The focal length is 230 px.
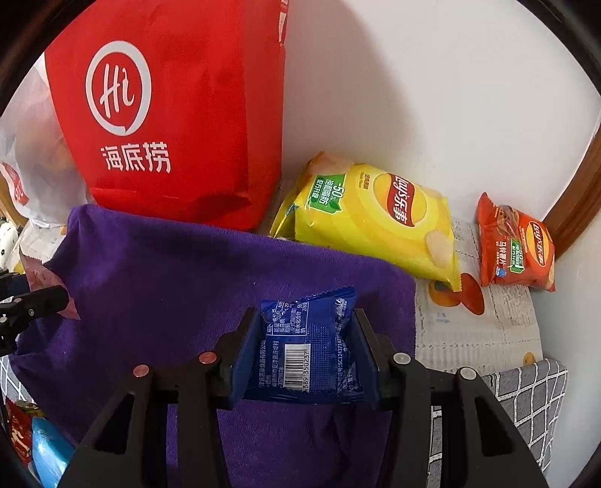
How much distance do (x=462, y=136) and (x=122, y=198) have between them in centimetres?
38.0

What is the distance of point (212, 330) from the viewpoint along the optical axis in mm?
155

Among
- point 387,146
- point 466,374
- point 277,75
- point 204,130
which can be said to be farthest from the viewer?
point 387,146

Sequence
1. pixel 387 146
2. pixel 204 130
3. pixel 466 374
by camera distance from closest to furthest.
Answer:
pixel 466 374, pixel 204 130, pixel 387 146

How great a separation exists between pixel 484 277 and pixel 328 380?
23.8cm

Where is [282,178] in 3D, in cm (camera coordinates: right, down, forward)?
(-2.6, -9.0, 25.8)

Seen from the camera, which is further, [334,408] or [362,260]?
[362,260]

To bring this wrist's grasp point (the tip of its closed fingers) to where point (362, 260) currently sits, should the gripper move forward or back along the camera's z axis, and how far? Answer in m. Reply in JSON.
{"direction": "forward", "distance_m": 0.041}

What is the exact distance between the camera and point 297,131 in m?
0.230

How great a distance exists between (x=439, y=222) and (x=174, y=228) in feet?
0.817

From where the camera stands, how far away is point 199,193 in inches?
6.45

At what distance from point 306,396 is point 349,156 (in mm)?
241

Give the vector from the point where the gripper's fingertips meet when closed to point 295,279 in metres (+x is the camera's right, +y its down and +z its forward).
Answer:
(-0.009, -0.019, 0.041)

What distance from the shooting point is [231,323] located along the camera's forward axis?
16.0 centimetres

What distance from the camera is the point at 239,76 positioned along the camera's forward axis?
93mm

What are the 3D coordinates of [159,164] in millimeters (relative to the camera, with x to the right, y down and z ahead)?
(-115, -72, 146)

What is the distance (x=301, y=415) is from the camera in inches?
4.97

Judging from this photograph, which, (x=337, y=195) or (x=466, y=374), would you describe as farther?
(x=337, y=195)

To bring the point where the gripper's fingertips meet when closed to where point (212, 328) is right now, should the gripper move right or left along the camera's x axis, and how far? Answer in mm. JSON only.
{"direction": "left", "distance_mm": 70}

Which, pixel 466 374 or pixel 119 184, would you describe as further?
pixel 119 184

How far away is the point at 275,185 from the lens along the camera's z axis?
235 mm

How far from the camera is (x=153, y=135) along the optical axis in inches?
4.95

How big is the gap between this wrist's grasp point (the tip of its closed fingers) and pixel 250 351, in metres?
0.045

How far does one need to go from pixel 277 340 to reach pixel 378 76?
0.241 m

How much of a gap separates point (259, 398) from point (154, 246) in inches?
6.32

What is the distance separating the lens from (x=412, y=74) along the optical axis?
0.517 feet

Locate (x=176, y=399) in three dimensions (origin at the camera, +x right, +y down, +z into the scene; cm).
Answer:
(-4.7, 5.3, 6.3)
